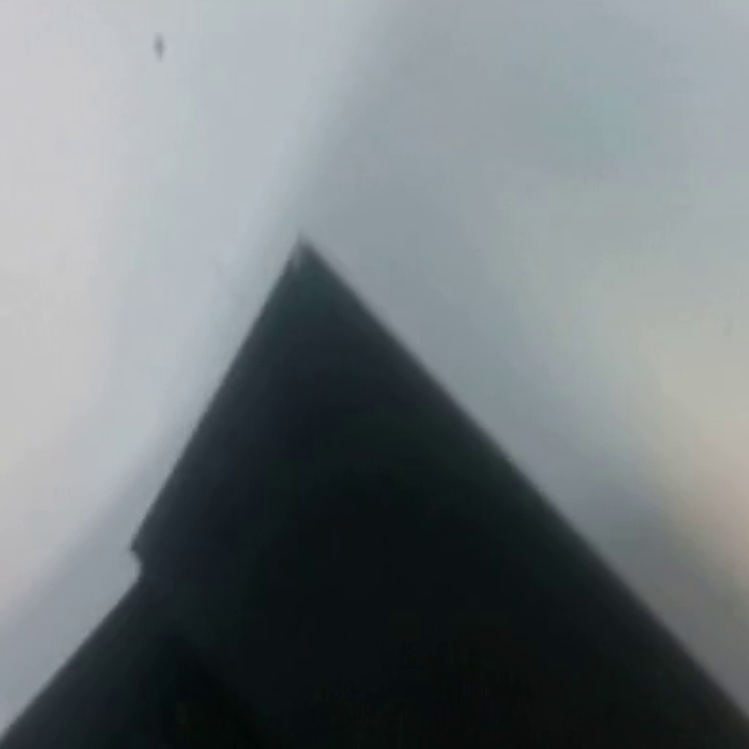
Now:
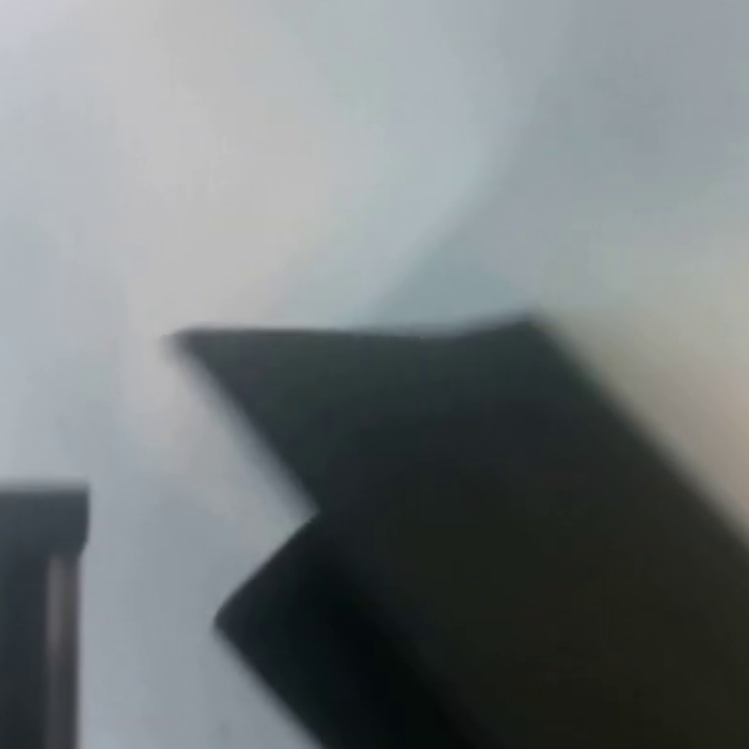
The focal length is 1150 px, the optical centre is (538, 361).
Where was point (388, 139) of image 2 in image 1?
[118, 354]
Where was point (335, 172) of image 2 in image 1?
[71, 383]
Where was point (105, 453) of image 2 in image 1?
out of view
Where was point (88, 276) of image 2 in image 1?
out of view
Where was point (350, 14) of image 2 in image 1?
[85, 245]
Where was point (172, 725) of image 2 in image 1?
out of view
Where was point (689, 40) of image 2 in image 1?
[367, 273]
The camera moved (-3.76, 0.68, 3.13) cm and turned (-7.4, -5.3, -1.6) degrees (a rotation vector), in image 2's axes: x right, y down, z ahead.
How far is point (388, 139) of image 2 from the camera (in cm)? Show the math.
In image 1: (118, 354)
Lens distortion: small
With the camera's turn undone = (118, 354) rotated by (7.4, 5.3, 1.6) degrees = (234, 197)
Disparity in x = 234 − 388 = -154 px
Pixels from centre = 234 − 538 = -304 px
Depth = (focal length × move right − pixels from centre × move ahead) ÷ disparity = (1150 × (-3.76) − (-304) × 3.13) ÷ (-154) = (-4324 − (-951.52)) ÷ (-154) = -3372.48 ÷ (-154) = 21.9 cm
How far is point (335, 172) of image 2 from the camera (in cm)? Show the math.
In image 1: (71, 383)
Lens distortion: small
With the camera's turn undone = (71, 383) rotated by (7.4, 5.3, 1.6) degrees = (190, 224)
Disparity in x = 190 − 335 = -145 px
Pixels from centre = 190 − 538 = -348 px
Depth = (focal length × move right − pixels from centre × move ahead) ÷ disparity = (1150 × (-3.76) − (-348) × 3.13) ÷ (-145) = (-4324 − (-1089.24)) ÷ (-145) = -3234.76 ÷ (-145) = 22.3 cm
